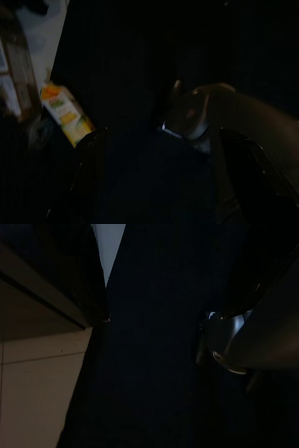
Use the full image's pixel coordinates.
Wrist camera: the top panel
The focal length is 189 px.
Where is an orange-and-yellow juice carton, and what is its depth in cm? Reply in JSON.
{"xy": [65, 115], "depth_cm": 51.2}
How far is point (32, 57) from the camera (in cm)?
54.6
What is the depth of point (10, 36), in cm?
49.0
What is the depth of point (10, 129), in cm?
45.4
